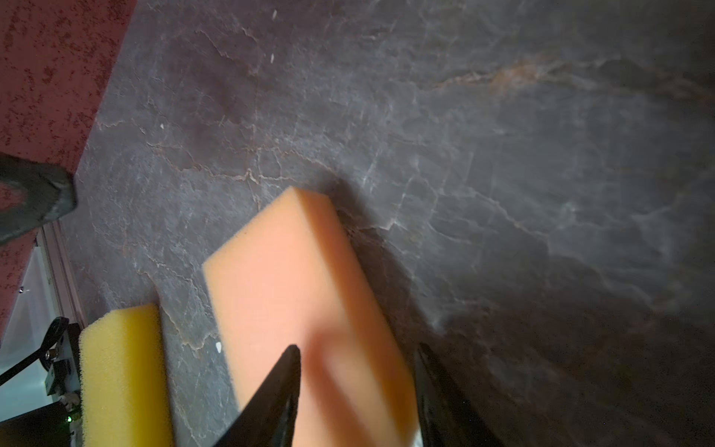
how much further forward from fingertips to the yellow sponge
1.6 inches
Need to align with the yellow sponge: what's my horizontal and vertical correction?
left: 6.0 inches and down: 3.7 inches
